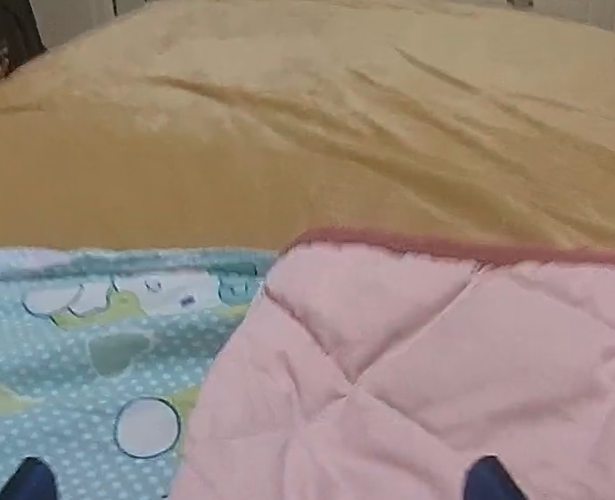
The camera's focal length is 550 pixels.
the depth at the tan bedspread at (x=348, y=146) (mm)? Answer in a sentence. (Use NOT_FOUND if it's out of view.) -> The photo places the tan bedspread at (x=348, y=146) at a depth of 476 mm.
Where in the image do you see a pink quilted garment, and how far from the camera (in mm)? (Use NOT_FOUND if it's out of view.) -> (x=526, y=449), 135 mm
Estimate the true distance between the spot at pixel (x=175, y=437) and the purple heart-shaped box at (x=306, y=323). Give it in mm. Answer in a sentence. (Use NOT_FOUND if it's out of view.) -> NOT_FOUND
